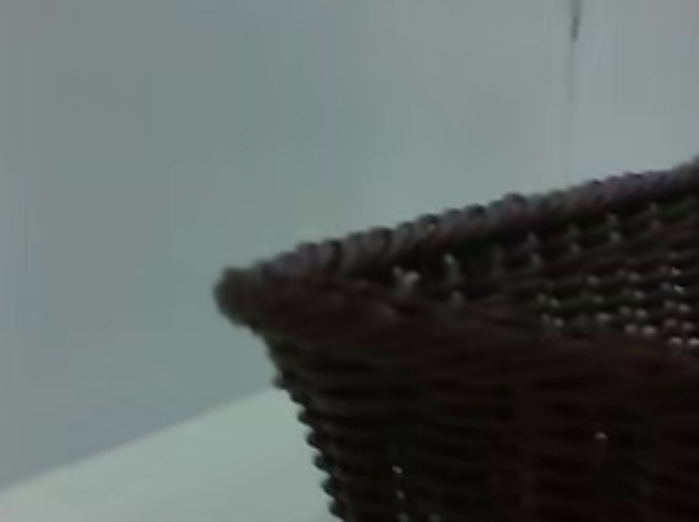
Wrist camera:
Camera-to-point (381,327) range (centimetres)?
About 35.4 cm from the camera.

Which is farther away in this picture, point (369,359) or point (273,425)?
Point (273,425) is deeper.

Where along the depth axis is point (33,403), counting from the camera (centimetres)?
Depth: 54.0 cm.

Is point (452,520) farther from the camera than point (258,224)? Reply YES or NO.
NO

